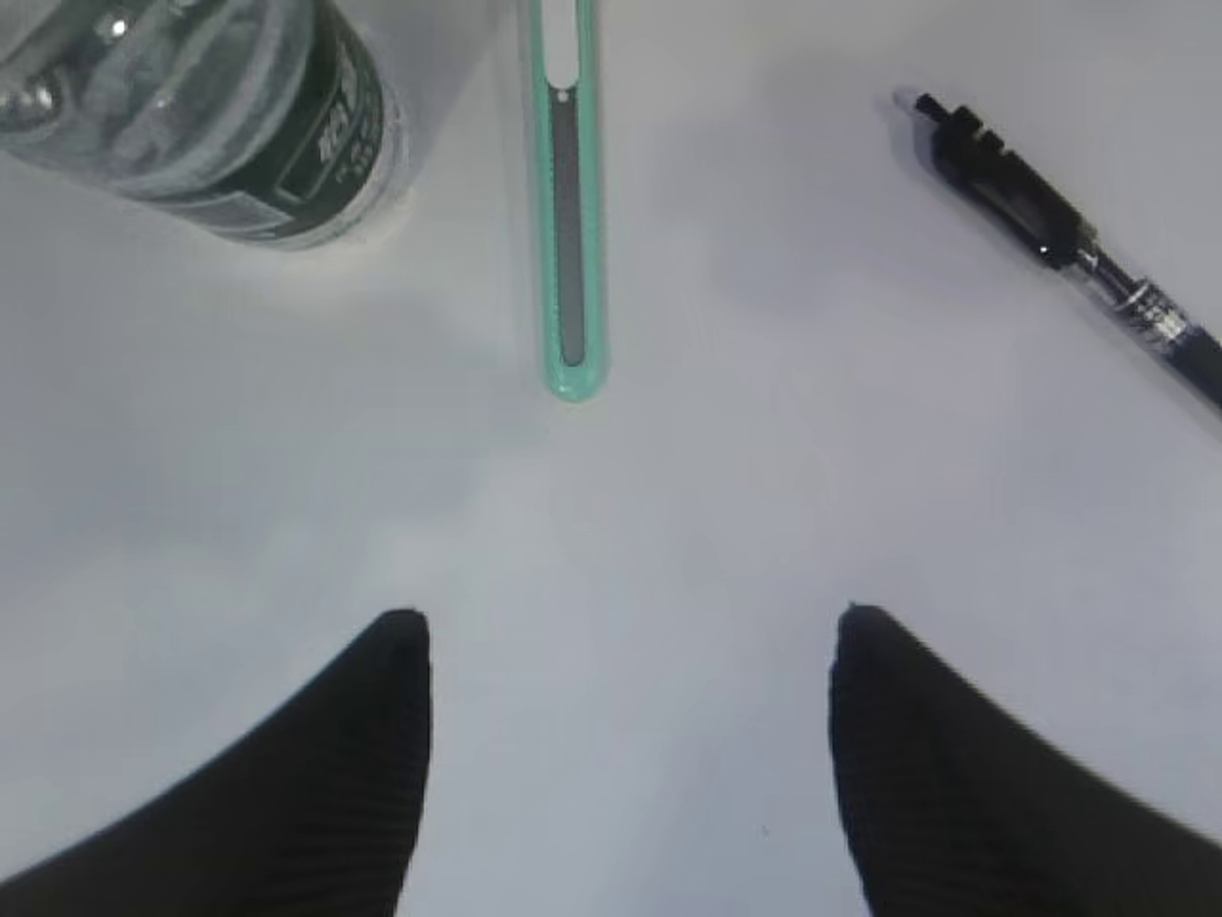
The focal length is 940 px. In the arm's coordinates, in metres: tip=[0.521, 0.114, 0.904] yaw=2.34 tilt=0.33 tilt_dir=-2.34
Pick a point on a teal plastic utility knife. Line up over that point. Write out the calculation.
Teal plastic utility knife: pixel (562, 314)
Going straight down, the gripper lands at: (629, 526)
Error right in the picture ≈ -0.018 m
Error up in the picture ≈ 0.058 m
Picture right, in the arm's axes = (cos(yaw), sin(yaw)) = (cos(2.34), sin(2.34)) = (-0.696, 0.718)
Picture up, in the arm's axes = (-sin(yaw), cos(yaw)) = (-0.718, -0.696)
Move = error right * picture right + error up * picture up = -0.018 * (-0.696, 0.718) + 0.058 * (-0.718, -0.696) = (-0.029, -0.053) m
Goal = tip + move = (0.521, 0.114) + (-0.029, -0.053) = (0.492, 0.061) m
Distance to move = sqrt((-0.029)^2 + (-0.053)^2) = 0.060 m
Lined up before the move (within 0.02 m)? 0.060 >= 0.02, so no
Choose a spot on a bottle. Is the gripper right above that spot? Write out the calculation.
Bottle: pixel (239, 115)
Going straight down, the gripper lands at: (629, 526)
Error right in the picture ≈ -0.066 m
Error up in the picture ≈ 0.082 m
Picture right, in the arm's axes = (cos(yaw), sin(yaw)) = (cos(2.34), sin(2.34)) = (-0.696, 0.718)
Picture up, in the arm's axes = (-sin(yaw), cos(yaw)) = (-0.718, -0.696)
Move = error right * picture right + error up * picture up = -0.066 * (-0.696, 0.718) + 0.082 * (-0.718, -0.696) = (-0.013, -0.104) m
Goal = tip + move = (0.521, 0.114) + (-0.013, -0.104) = (0.508, 0.010) m
Distance to move = sqrt((-0.013)^2 + (-0.104)^2) = 0.105 m
Lined up (within 0.02 m)? 0.105 >= 0.02, so no
